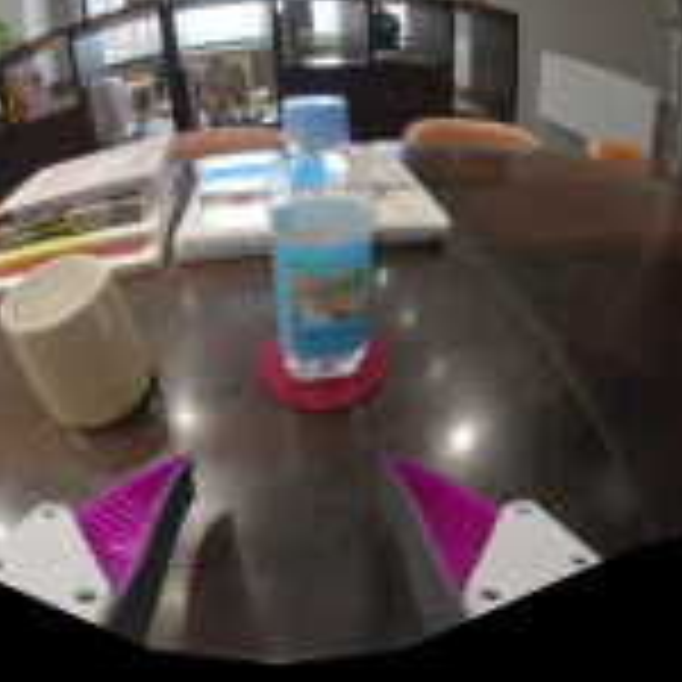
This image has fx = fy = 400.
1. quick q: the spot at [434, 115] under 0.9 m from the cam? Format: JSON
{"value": false}
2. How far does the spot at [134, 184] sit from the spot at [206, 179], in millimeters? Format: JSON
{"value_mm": 107}
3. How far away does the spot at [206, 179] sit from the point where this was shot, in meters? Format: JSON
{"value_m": 0.451}
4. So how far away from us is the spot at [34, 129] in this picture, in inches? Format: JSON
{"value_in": 40.5}
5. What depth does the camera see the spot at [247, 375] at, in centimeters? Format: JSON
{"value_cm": 27.3}
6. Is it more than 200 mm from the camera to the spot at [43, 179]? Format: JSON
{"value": true}
